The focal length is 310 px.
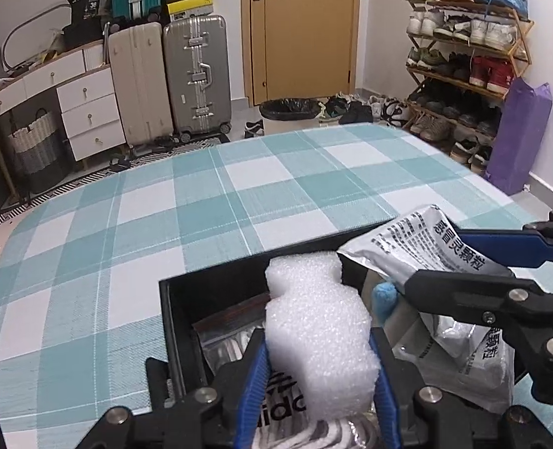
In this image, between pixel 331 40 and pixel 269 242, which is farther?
pixel 331 40

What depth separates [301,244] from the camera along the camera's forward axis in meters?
0.162

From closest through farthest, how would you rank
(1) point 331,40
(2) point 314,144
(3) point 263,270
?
(3) point 263,270, (2) point 314,144, (1) point 331,40

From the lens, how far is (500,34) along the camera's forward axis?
838 millimetres

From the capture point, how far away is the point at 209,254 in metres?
0.268

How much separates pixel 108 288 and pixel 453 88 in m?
1.727

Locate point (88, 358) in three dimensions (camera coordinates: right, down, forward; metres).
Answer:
(-0.148, 0.094, 0.184)

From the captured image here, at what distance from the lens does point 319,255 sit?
0.470ft

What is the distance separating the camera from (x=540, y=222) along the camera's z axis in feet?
0.365

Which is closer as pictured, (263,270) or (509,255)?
(509,255)

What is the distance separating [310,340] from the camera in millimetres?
99

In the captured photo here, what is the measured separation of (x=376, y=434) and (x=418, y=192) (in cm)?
31.2

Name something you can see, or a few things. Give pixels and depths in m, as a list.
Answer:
- black box [181,305]: 0.151 m
- shoe rack [465,67]: 1.148 m

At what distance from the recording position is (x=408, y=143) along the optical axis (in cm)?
46.4

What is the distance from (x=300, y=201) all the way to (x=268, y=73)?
2.104 metres

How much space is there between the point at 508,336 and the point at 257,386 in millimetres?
85

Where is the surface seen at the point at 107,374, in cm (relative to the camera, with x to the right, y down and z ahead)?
(-12.4, 10.0, 17.4)

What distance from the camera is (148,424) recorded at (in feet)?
0.216
